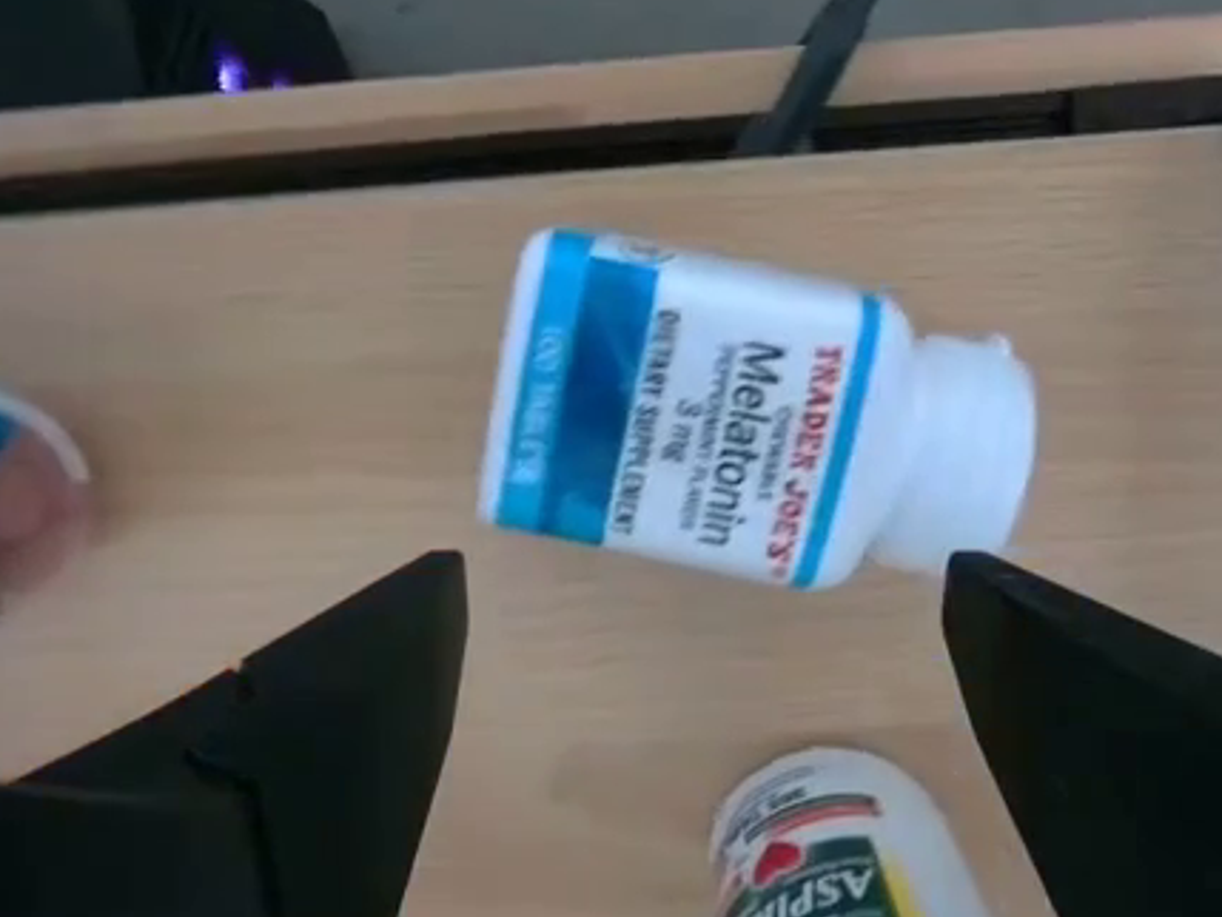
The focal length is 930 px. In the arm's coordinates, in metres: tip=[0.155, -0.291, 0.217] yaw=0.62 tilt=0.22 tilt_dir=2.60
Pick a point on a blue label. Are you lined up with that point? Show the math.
Blue label: at (753, 445)
Spot straight below the gripper: (716, 514)
Offset right in the image ≈ 0.005 m
Offset up in the image ≈ 0.011 m
Image right, in the arm's axes = (cos(yaw), sin(yaw)) = (cos(0.62), sin(0.62)) = (0.814, 0.581)
Image up, in the arm's axes = (-sin(yaw), cos(yaw)) = (-0.581, 0.814)
Move = offset right · image right + offset up · image up = 0.005 · (0.814, 0.581) + 0.011 · (-0.581, 0.814) = (-0.002, 0.012) m
New position = tip + move = (0.155, -0.291) + (-0.002, 0.012) = (0.153, -0.279) m
Distance to move = √((-0.002)² + 0.012²) = 0.012 m
Lined up (within 0.02 m)? 0.012 < 0.02, so yes
